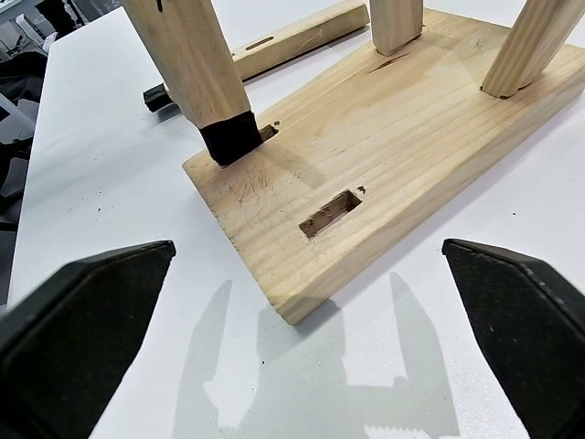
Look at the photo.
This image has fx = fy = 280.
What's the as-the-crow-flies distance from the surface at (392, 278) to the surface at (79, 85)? 528 mm
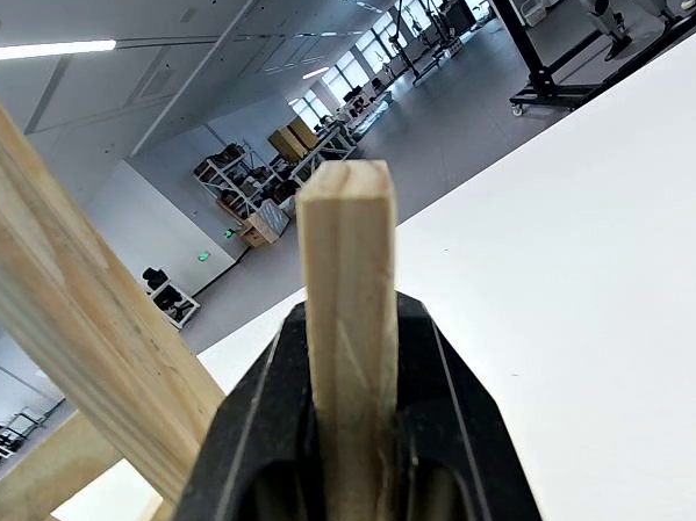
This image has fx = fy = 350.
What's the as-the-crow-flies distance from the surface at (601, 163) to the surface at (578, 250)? 92 mm
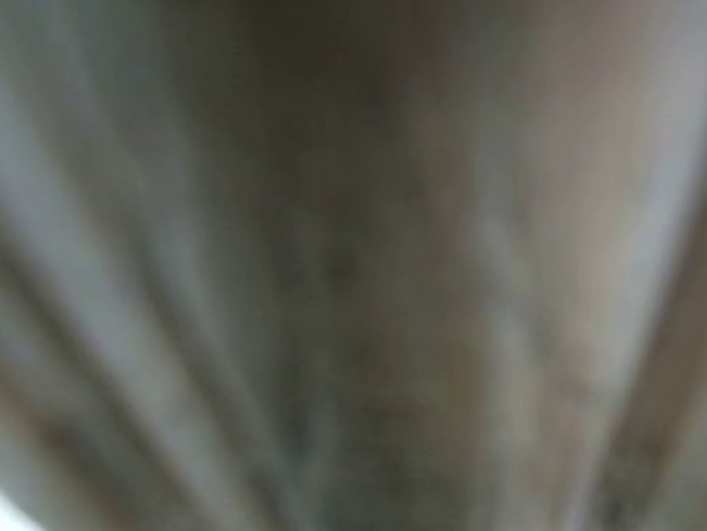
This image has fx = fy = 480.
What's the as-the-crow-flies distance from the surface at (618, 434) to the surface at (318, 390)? 52 mm
